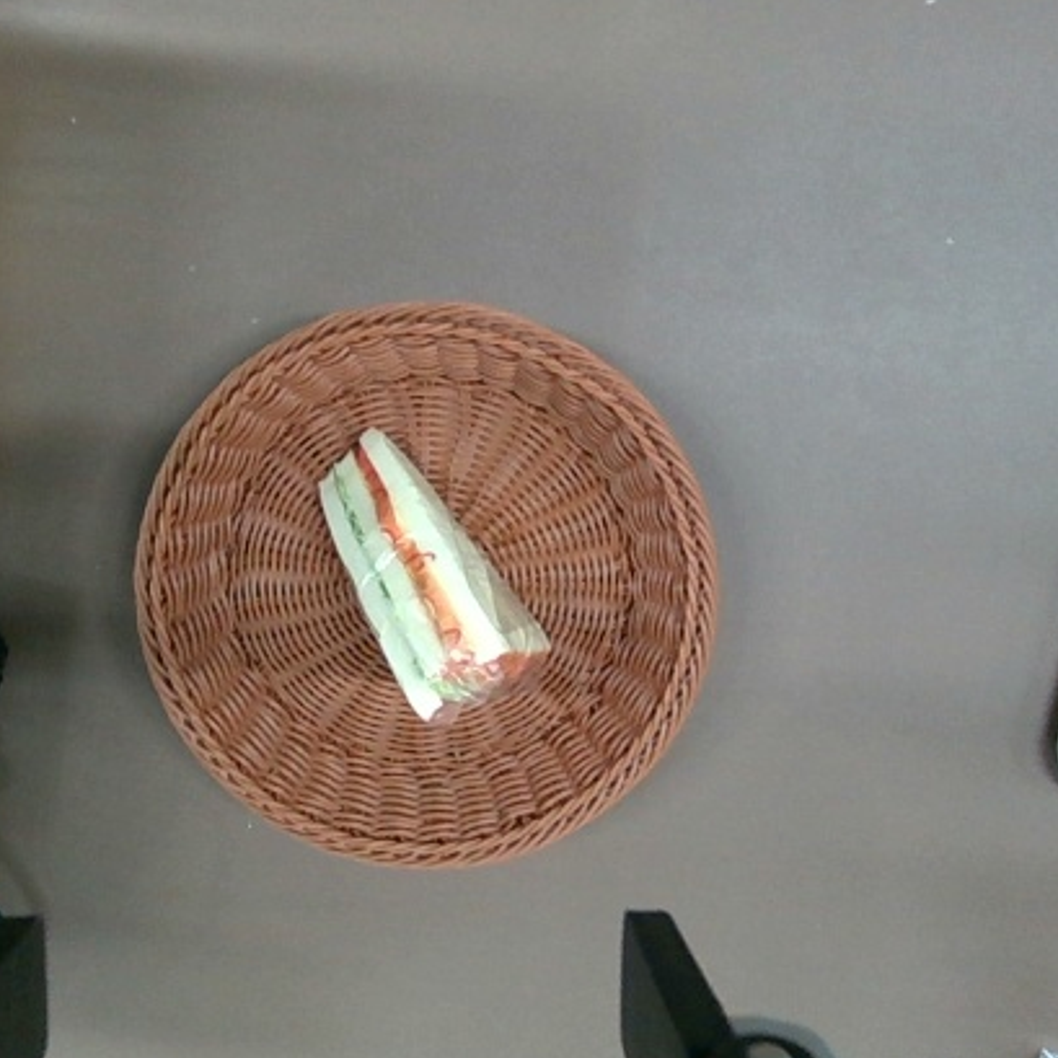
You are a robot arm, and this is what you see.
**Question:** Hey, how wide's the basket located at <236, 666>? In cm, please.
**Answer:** 29 cm

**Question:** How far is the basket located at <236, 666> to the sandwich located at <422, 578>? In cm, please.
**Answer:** 15 cm

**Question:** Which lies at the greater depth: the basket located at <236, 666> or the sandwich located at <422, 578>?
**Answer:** The basket

